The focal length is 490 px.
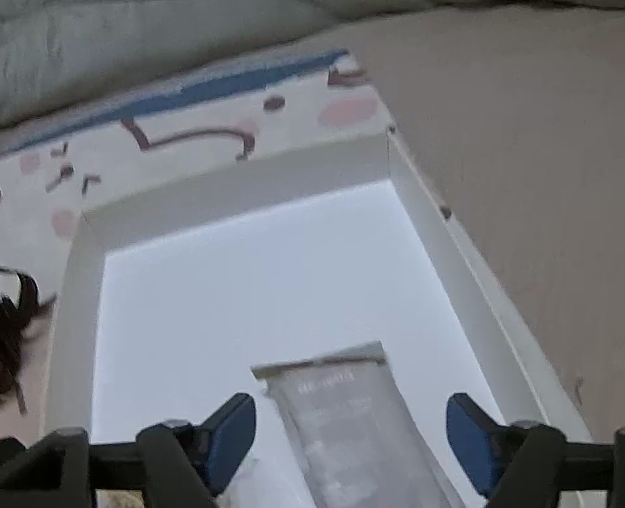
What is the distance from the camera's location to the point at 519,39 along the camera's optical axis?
61.1cm

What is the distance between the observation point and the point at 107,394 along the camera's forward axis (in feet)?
0.998

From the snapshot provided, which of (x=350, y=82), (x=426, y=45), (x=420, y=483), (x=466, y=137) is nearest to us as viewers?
(x=420, y=483)

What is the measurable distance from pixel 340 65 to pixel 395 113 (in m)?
0.087

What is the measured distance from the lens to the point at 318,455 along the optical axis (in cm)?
23.2

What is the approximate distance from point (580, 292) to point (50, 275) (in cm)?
44.3

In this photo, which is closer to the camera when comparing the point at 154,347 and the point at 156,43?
the point at 154,347

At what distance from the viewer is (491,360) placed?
0.261 m

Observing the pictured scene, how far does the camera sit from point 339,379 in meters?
0.264

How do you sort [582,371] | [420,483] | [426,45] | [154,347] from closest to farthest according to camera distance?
[420,483]
[582,371]
[154,347]
[426,45]

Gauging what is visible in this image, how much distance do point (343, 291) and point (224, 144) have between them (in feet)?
0.765

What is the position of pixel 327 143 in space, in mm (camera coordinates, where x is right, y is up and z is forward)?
(11, 87, 382)

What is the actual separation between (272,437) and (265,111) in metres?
0.359

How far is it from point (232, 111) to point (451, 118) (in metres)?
0.237

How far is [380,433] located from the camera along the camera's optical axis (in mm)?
239

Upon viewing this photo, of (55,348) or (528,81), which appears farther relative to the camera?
(528,81)

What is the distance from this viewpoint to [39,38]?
621mm

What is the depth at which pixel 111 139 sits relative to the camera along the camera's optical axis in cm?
50.5

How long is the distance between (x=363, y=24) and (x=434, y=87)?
0.718 feet

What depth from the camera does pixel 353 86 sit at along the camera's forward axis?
49.5cm

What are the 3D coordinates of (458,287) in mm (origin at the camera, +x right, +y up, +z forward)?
(91, -20, 295)

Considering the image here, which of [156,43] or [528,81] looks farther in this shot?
[156,43]

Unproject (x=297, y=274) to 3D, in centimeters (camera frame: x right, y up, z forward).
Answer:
(-1.1, -1.5, 35.1)
